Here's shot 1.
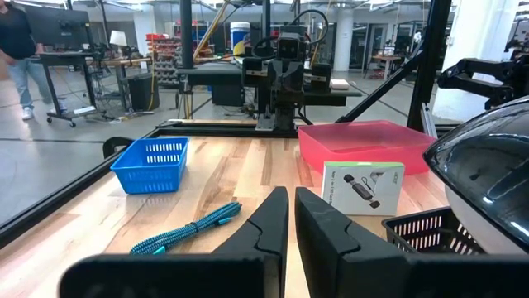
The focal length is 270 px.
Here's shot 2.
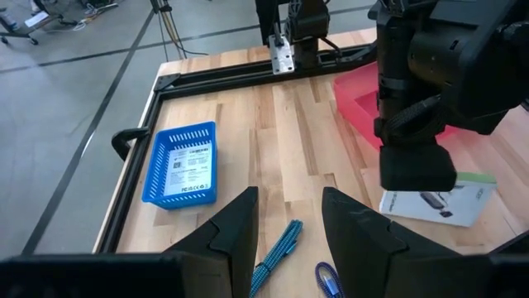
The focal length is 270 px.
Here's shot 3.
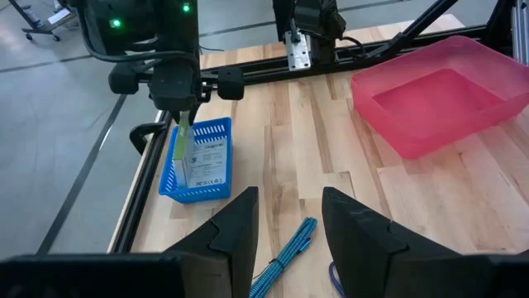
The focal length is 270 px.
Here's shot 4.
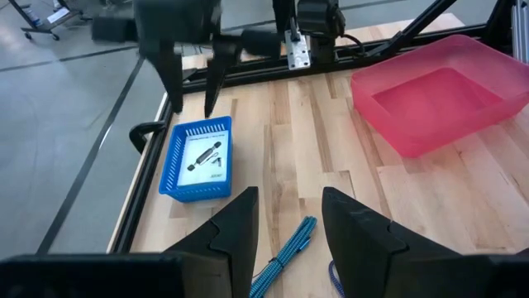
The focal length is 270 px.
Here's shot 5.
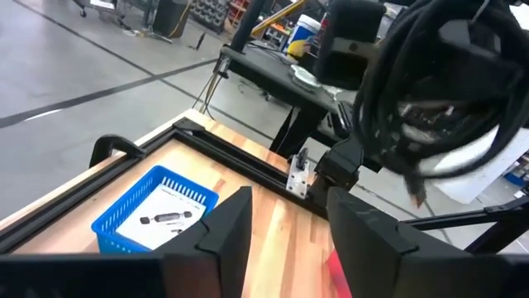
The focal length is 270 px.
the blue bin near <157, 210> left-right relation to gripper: Left.
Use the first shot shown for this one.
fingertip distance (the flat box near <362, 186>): 36.6 centimetres.
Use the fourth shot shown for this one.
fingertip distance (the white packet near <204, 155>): 39.9 centimetres.
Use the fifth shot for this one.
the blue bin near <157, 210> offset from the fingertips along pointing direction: 24.5 centimetres.
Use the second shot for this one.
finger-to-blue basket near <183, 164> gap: 42.0 centimetres.
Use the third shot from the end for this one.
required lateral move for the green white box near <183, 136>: Left.
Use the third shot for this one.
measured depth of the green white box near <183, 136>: 43.5 centimetres.
